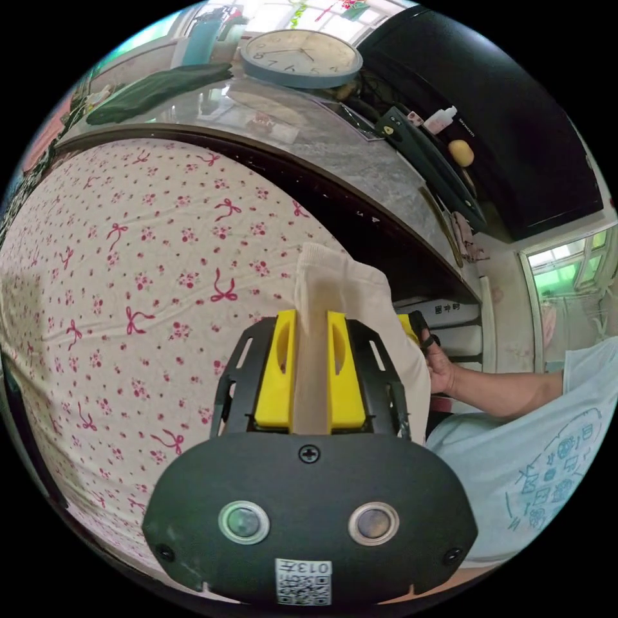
The range from the camera to the surface at [373, 442] is five centimetres.
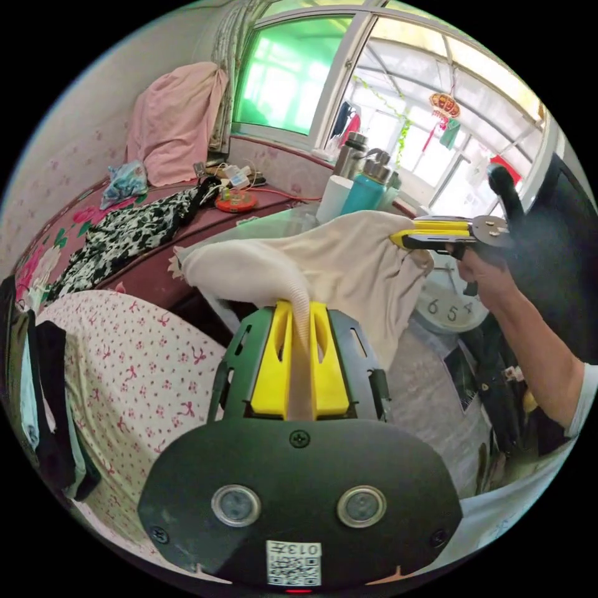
The range from the camera to the surface at [425, 332] is twenty-six centimetres.
